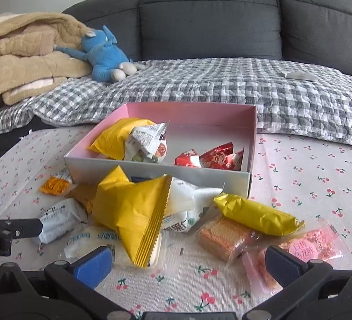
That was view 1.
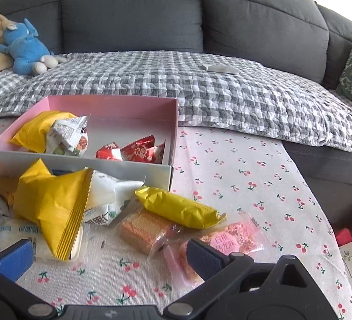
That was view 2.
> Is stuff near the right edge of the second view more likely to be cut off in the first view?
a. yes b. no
a
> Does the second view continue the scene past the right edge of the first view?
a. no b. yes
b
